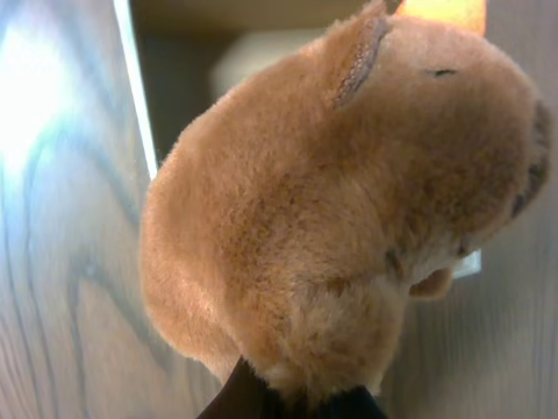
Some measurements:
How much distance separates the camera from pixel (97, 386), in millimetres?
286 millimetres.
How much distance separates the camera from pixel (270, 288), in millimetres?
73 millimetres.
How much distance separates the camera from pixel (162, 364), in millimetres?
296 millimetres.
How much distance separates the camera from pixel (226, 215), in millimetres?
79 millimetres.
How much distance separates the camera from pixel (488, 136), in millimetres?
76 millimetres.
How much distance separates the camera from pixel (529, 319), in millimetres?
391 millimetres.
